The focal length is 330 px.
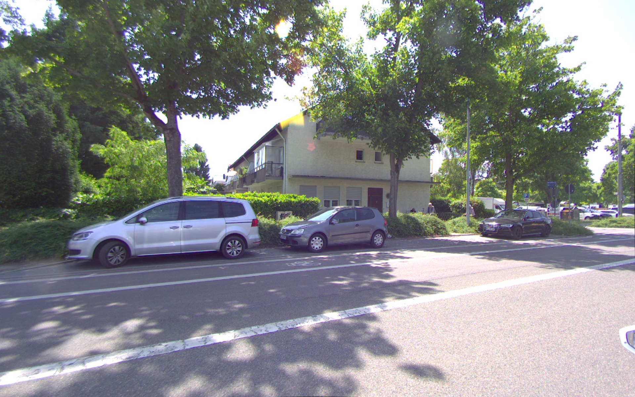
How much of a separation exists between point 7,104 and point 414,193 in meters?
23.8

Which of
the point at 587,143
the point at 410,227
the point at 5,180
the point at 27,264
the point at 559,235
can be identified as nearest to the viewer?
the point at 27,264

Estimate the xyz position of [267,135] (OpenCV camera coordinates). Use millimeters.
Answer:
(-4321, -5212, 26936)

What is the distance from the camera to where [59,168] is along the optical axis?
12.9m

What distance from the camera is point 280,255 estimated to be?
9.58 metres

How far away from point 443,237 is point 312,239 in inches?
296

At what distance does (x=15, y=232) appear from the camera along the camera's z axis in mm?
8500

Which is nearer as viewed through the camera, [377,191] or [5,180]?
[5,180]

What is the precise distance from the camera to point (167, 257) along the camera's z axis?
8.92m

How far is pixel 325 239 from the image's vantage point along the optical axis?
10833mm

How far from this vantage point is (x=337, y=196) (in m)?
23.6

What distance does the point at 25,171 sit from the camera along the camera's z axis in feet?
38.0

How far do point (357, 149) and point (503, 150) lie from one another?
33.6 feet

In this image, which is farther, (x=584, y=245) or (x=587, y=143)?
(x=587, y=143)

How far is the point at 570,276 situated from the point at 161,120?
12421mm

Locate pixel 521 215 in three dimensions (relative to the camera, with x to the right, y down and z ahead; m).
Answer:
(10.35, 0.71, 16.71)

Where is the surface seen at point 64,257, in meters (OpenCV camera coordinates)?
(-6.78, 1.43, 8.65)

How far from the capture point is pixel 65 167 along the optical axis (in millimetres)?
13136

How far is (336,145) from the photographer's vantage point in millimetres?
23558

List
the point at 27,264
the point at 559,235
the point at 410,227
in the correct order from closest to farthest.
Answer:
the point at 27,264 < the point at 410,227 < the point at 559,235

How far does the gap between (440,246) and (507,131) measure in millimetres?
11336

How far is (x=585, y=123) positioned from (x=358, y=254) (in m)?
17.9

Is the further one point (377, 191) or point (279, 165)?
point (377, 191)
